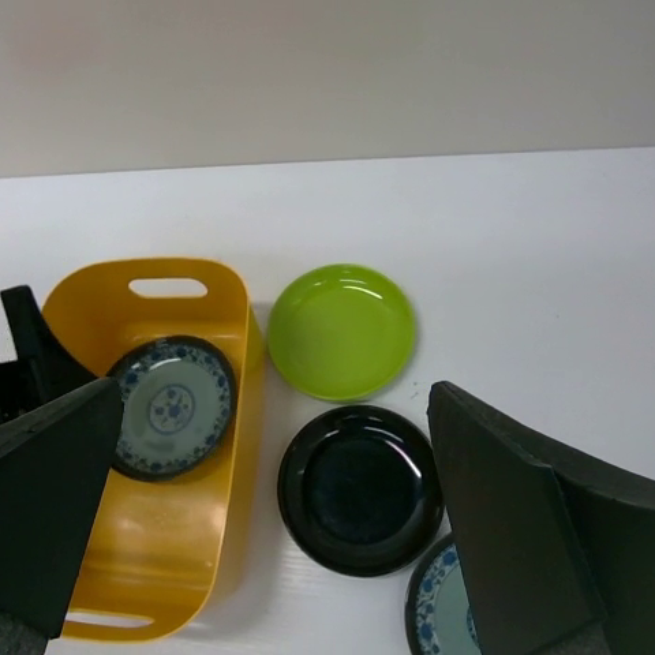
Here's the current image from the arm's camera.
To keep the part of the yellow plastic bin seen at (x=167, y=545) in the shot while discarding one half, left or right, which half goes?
Right
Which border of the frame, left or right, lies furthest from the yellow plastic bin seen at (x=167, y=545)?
Right
